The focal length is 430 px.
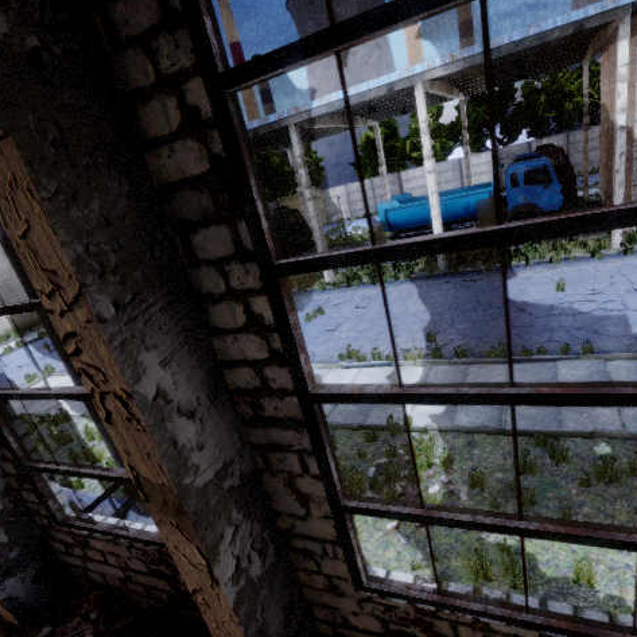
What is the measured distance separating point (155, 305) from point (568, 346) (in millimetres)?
10441

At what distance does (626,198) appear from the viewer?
736 inches

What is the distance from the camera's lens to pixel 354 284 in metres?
21.4

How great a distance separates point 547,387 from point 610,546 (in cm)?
118

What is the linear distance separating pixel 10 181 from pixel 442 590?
4.20 m

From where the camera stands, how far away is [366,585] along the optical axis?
3.72 m

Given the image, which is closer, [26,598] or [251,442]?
[251,442]

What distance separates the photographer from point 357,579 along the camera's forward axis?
3.71 metres

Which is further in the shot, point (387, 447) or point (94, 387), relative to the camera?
point (387, 447)

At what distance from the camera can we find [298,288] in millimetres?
22940

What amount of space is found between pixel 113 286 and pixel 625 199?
22.5 m

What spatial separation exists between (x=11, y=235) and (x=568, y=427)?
28.6ft

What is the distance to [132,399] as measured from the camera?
8.60 ft

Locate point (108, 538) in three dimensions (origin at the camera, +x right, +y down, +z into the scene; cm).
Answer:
(-268, 282, 533)

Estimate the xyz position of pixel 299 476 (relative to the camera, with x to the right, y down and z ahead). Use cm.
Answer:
(-15, 132, 346)

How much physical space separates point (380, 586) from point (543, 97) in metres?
46.3

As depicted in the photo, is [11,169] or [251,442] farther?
[251,442]

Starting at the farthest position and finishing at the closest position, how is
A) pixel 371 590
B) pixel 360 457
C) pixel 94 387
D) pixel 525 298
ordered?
pixel 525 298 → pixel 360 457 → pixel 371 590 → pixel 94 387

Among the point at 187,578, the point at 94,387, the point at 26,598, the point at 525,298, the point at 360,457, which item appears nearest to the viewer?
the point at 94,387

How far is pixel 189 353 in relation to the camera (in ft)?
10.0

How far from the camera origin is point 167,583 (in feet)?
17.0

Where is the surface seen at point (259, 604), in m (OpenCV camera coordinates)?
(-0.50, 2.44, 3.47)

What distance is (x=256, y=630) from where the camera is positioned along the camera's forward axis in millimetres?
3400
